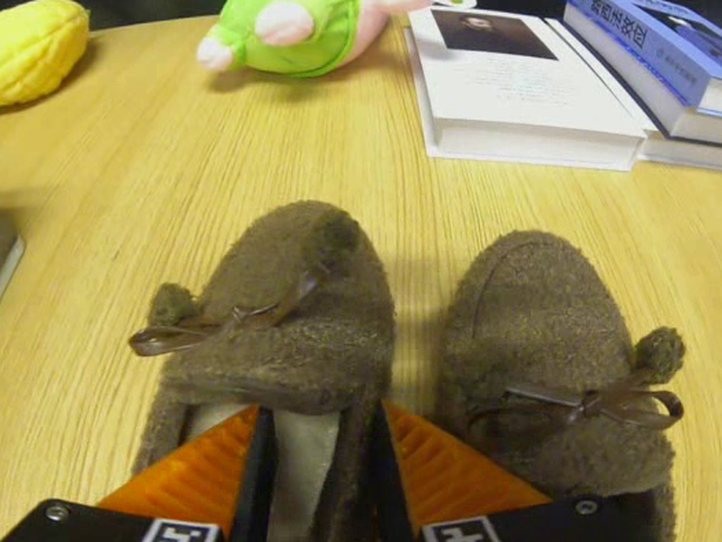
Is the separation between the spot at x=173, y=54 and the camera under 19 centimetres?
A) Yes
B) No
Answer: B)
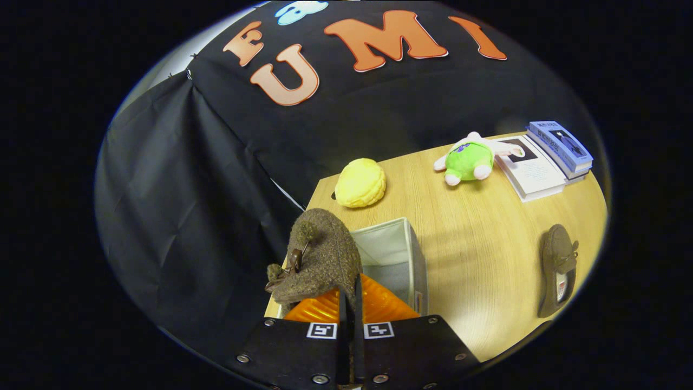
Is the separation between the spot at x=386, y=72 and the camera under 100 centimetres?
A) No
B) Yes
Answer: B)
